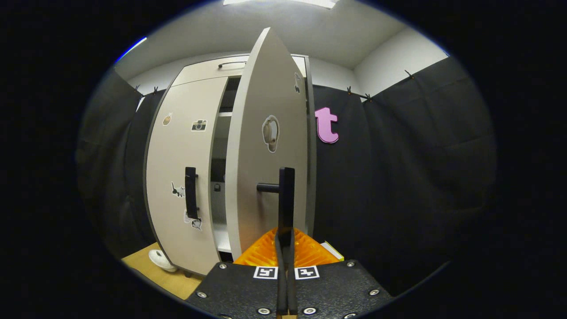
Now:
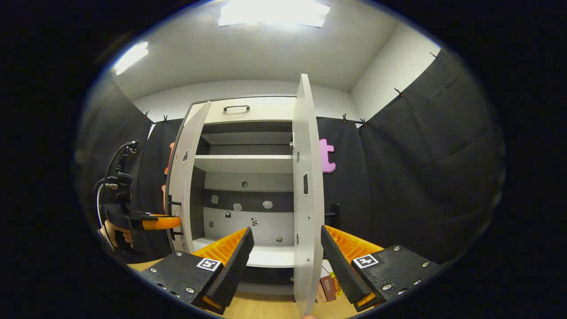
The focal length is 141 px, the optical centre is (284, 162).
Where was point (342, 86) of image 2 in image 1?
[345, 62]
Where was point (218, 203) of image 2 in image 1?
hidden
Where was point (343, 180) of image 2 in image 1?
[345, 153]
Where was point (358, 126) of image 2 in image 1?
[362, 100]
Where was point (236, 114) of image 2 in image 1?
[233, 69]
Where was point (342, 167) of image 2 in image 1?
[344, 139]
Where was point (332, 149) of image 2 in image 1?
[336, 119]
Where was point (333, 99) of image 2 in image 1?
[335, 74]
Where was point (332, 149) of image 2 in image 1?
[335, 119]
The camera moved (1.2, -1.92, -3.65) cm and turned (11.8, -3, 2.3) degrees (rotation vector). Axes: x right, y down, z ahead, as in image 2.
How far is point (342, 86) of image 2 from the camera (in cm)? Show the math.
Match in image 1: (345, 62)
Lens distortion: too large to triangulate
Depth by eye ≈ 79.7 cm
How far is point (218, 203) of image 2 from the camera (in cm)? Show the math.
Match in image 1: hidden, so can't triangulate
Depth by eye ≈ 26.5 cm
